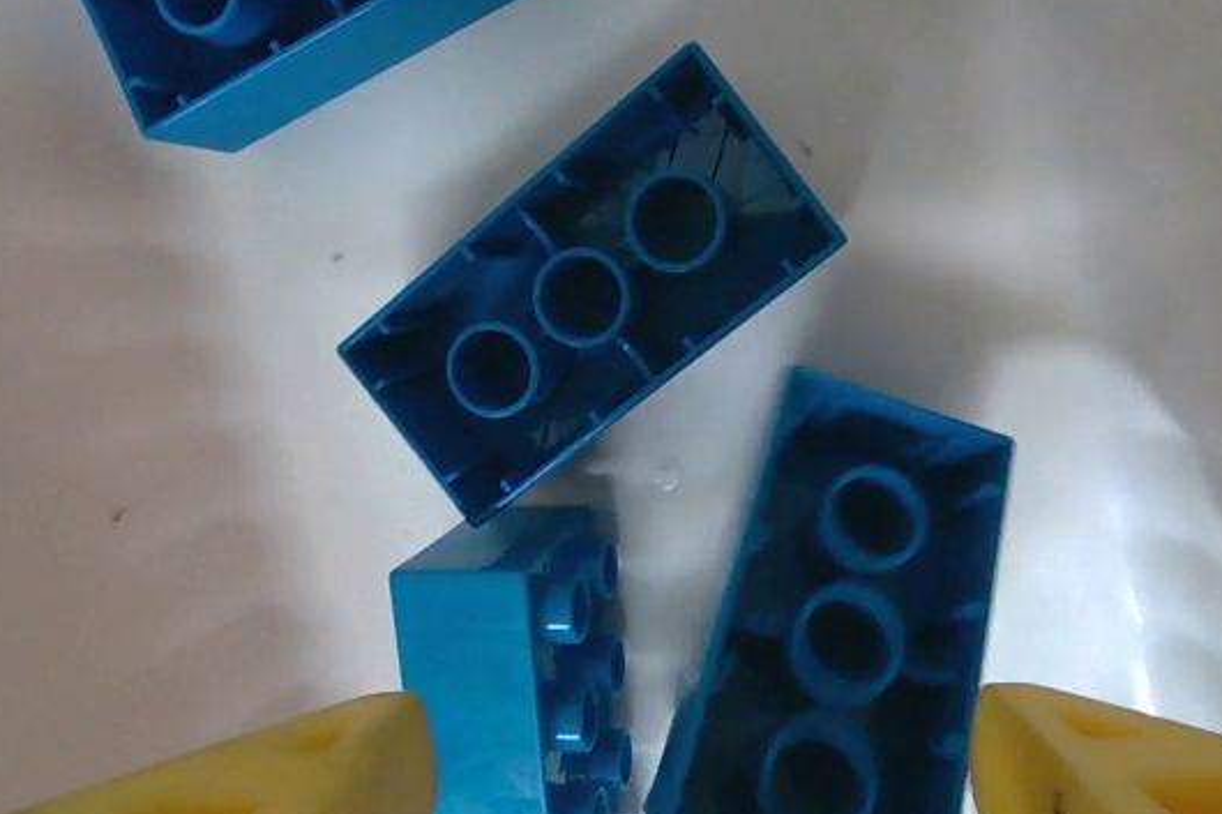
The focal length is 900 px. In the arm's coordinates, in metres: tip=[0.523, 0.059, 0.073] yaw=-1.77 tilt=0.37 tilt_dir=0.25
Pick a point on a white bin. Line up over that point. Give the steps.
White bin: at (1147, 181)
Going straight down, the gripper lands at: (738, 617)
Gap right in the picture ≈ 0.056 m
Gap up in the picture ≈ 0.059 m
Picture right, in the arm's axes = (cos(yaw), sin(yaw)) = (cos(-1.77), sin(-1.77)) = (-0.198, -0.980)
Picture up, in the arm's axes = (-sin(yaw), cos(yaw)) = (0.980, -0.198)
Move = gap right × picture right + gap up × picture up = 0.056 × (-0.198, -0.980) + 0.059 × (0.980, -0.198) = (0.047, -0.067) m
Goal = tip + move = (0.523, 0.059) + (0.047, -0.067) = (0.570, -0.008) m
Length of the move = √(0.047² + (-0.067)²) = 0.082 m
Lined up before the move (within 0.02 m)? 0.082 ≥ 0.02, so no
